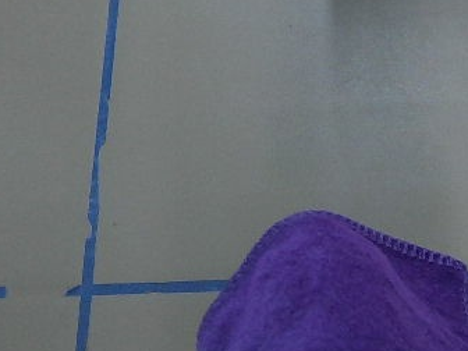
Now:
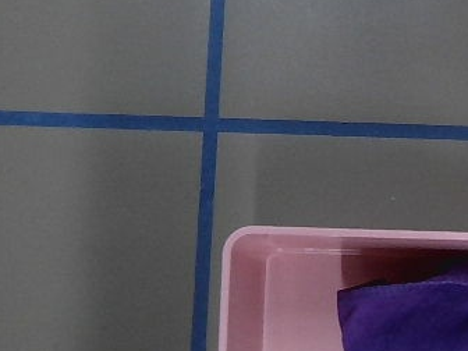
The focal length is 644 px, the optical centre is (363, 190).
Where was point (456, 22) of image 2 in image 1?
out of view
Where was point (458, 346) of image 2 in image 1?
out of view
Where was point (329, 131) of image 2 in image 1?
out of view
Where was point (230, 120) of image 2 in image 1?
out of view
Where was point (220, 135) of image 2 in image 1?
out of view
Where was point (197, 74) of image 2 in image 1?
out of view
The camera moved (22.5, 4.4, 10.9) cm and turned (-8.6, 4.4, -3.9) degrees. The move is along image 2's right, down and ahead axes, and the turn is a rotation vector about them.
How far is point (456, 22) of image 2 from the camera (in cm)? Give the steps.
Match in image 1: out of view, so can't triangulate
Estimated depth ≈ 46.1 cm
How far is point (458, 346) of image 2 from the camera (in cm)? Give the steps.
Match in image 1: out of view, so can't triangulate
Estimated depth ≈ 40.0 cm
